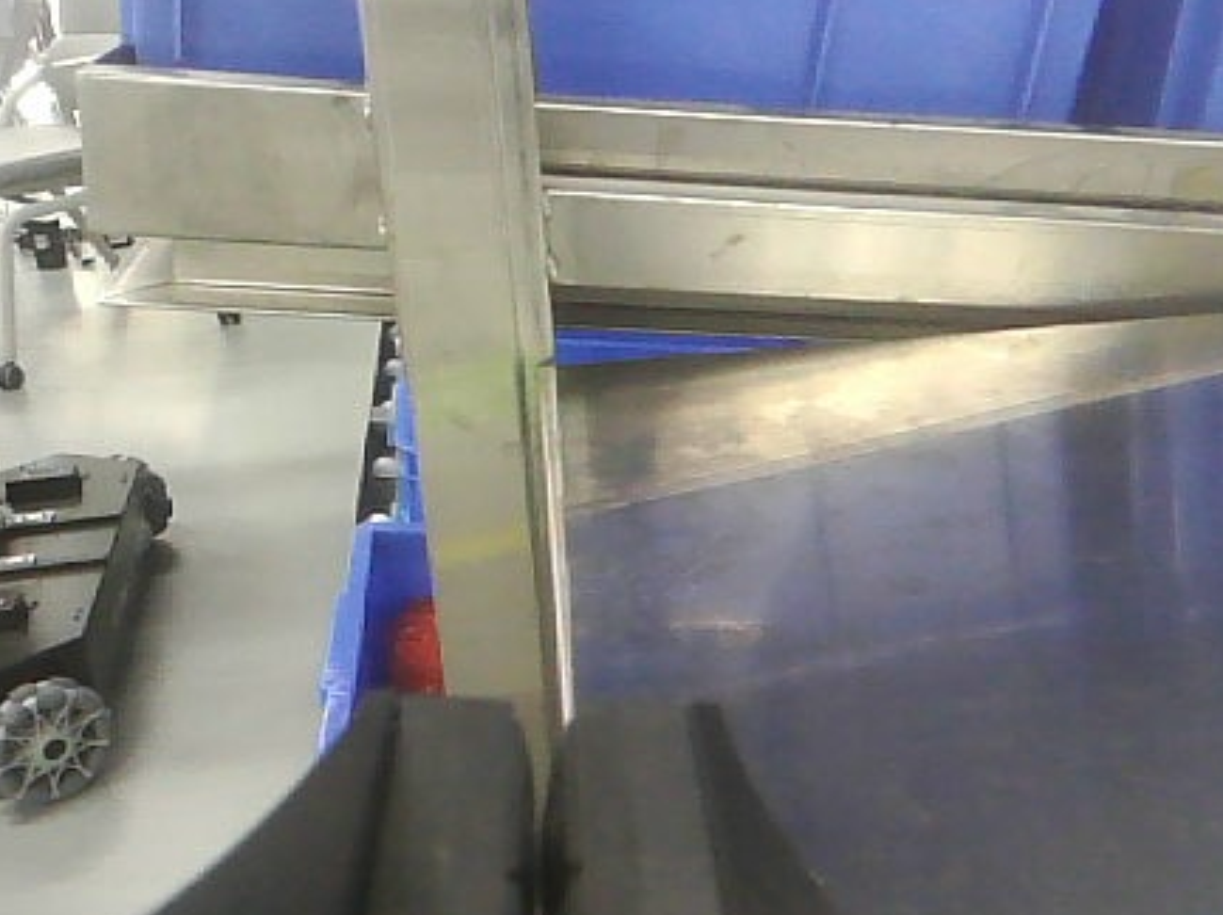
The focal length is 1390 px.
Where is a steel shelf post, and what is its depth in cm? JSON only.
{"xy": [467, 278], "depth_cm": 57.7}
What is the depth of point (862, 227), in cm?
58.5
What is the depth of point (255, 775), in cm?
160.6
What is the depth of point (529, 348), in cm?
59.1
